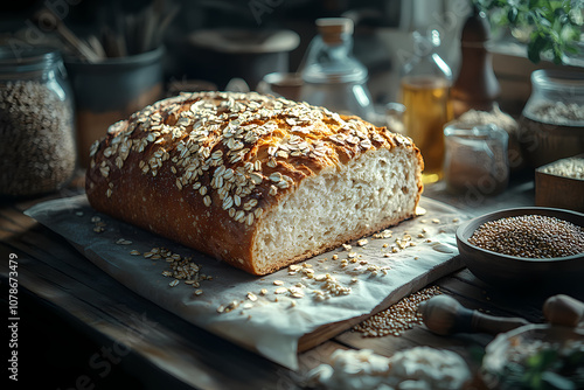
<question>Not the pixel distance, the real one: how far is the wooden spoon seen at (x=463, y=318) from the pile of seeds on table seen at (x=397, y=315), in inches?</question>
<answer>Best guess: 2.6 inches.</answer>
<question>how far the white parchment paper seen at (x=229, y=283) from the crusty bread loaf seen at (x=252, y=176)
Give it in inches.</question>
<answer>Around 3.6 inches, point to point.</answer>
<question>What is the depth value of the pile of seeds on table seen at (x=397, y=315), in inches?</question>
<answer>29.9 inches or so.</answer>
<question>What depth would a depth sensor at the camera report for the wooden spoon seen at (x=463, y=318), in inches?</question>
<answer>About 27.9 inches from the camera.</answer>
